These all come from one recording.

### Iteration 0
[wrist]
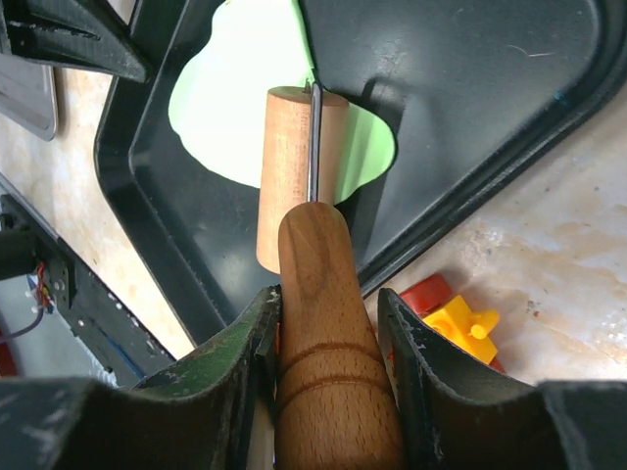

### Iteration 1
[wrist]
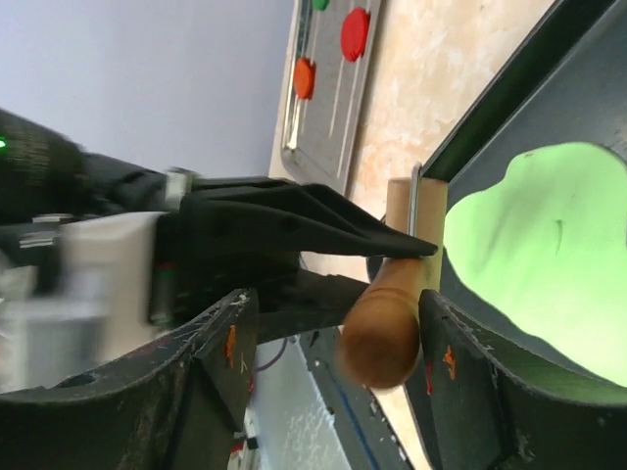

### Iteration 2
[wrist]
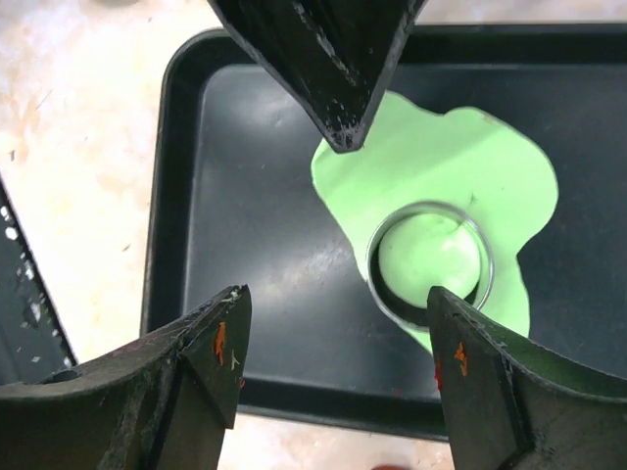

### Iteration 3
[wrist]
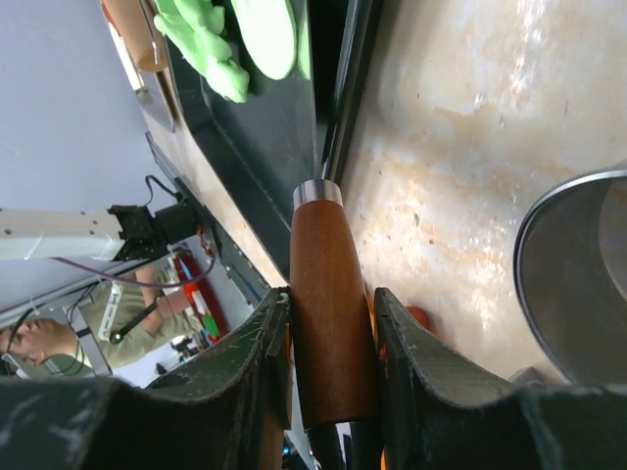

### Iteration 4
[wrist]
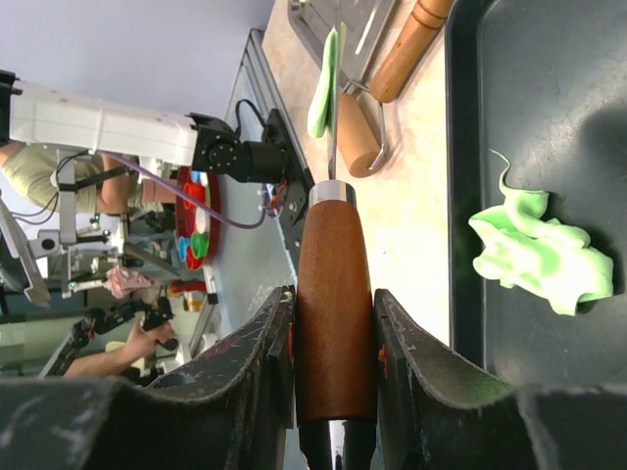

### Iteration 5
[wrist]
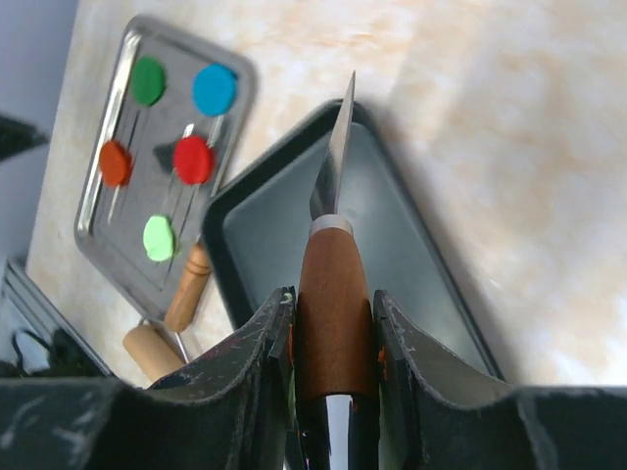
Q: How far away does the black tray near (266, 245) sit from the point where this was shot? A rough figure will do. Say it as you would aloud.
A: Forty-six centimetres
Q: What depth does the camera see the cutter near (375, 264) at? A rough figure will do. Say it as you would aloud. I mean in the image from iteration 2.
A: Twenty-six centimetres
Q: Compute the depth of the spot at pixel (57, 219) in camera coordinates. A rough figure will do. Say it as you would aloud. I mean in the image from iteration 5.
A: Seventy-two centimetres
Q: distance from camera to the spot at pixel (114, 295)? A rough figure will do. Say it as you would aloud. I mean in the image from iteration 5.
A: Sixty-four centimetres
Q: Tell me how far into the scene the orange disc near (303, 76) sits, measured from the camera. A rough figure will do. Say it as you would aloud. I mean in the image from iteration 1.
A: Sixty-four centimetres
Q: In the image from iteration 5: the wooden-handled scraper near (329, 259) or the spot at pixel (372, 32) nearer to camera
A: The wooden-handled scraper near (329, 259)
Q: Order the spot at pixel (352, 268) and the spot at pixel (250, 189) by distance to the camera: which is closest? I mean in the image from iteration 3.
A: The spot at pixel (352, 268)
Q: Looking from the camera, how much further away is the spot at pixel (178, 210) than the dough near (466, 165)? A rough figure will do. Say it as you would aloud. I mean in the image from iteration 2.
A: Four centimetres
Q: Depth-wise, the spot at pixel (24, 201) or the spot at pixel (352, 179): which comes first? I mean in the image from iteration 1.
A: The spot at pixel (24, 201)
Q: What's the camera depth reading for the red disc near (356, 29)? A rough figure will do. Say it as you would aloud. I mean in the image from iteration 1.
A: Forty-nine centimetres
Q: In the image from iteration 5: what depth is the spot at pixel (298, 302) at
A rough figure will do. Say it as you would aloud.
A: Thirteen centimetres
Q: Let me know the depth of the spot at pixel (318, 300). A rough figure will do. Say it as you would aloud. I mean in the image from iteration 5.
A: Thirteen centimetres
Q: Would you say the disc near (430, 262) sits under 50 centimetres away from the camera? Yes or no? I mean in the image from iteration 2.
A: Yes
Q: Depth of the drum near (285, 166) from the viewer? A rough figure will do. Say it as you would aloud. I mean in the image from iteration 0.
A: Twenty-one centimetres
